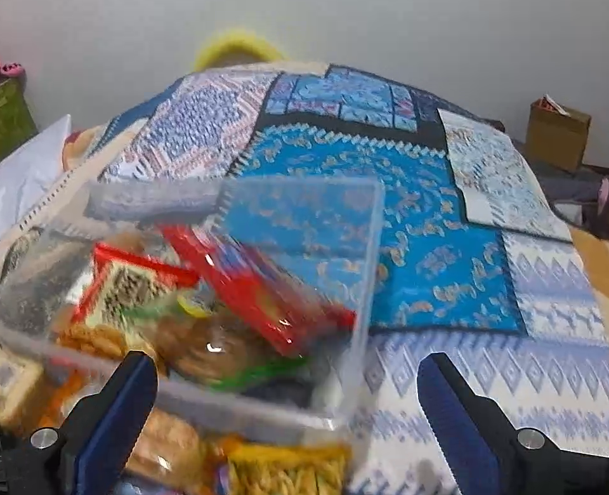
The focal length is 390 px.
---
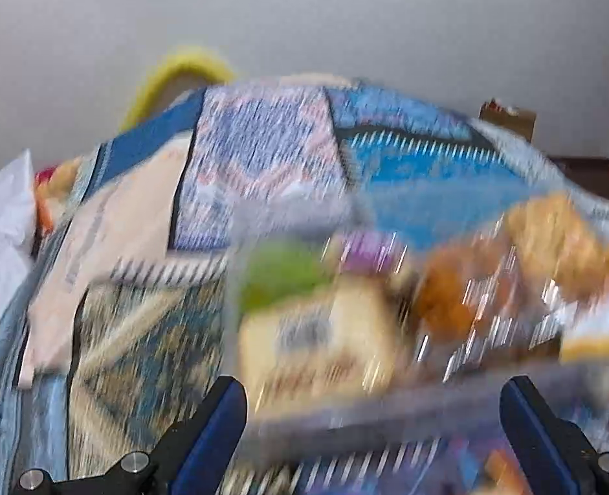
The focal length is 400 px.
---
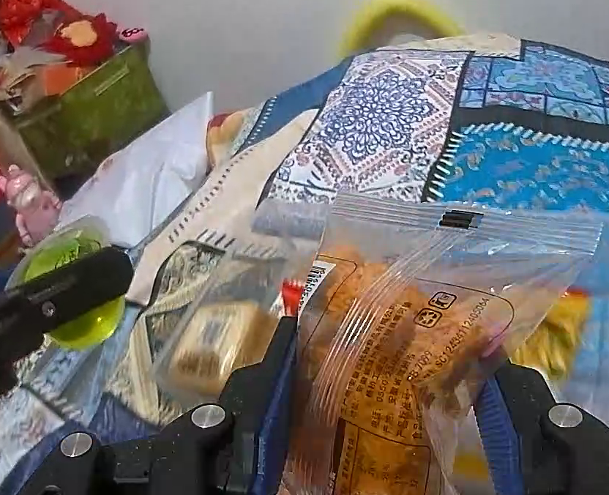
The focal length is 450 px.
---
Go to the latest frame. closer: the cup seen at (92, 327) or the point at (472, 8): cup seen at (92, 327)
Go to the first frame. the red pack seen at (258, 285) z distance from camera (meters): 0.189
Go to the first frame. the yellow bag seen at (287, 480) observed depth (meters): 0.166
